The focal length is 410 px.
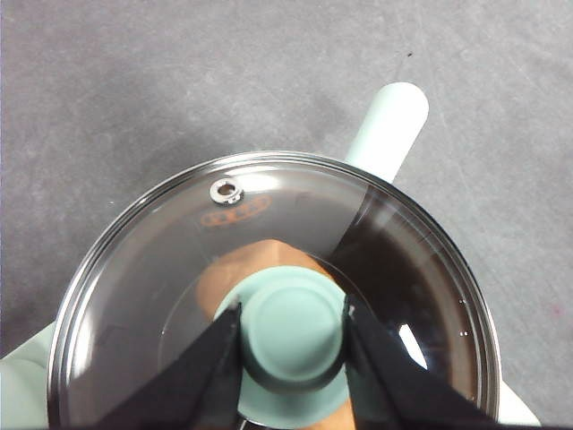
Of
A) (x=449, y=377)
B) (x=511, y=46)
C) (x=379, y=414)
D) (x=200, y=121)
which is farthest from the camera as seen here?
(x=511, y=46)

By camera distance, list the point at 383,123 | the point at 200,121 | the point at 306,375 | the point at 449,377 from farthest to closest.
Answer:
the point at 200,121 > the point at 383,123 > the point at 449,377 > the point at 306,375

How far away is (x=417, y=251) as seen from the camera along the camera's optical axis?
0.172 metres

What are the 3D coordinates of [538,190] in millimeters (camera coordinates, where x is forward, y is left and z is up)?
(355, -213, 22)

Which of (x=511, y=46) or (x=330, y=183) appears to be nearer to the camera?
(x=330, y=183)

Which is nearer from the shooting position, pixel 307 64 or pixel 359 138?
pixel 359 138

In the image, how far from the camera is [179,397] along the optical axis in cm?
7.5

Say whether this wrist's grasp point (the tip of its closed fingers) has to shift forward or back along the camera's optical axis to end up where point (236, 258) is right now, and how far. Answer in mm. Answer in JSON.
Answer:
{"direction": "forward", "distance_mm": 57}

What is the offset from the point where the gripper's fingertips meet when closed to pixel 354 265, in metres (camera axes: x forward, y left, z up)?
(0.060, -0.027, 0.007)

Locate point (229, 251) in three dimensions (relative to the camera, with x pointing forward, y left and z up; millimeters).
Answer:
(183, 29, -16)

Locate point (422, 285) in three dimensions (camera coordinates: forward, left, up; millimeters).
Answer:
(171, -54, -29)

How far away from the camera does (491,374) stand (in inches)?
5.99

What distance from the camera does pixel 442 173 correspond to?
0.353 meters

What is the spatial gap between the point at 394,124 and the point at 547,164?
0.228 metres

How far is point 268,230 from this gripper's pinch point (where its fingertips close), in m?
0.065

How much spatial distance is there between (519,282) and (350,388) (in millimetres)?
267

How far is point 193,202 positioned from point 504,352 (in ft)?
0.846

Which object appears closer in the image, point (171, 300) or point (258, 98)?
point (171, 300)

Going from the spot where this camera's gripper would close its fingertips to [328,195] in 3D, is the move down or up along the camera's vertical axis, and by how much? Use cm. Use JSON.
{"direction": "up", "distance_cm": 3.8}

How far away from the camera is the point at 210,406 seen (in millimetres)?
88

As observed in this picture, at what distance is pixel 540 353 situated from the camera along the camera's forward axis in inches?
11.88

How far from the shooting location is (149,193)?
0.167 m

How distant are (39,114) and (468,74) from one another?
0.388 m

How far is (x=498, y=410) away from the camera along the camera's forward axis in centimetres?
14.6

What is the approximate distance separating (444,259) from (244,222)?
86 millimetres

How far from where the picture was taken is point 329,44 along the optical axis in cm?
39.6
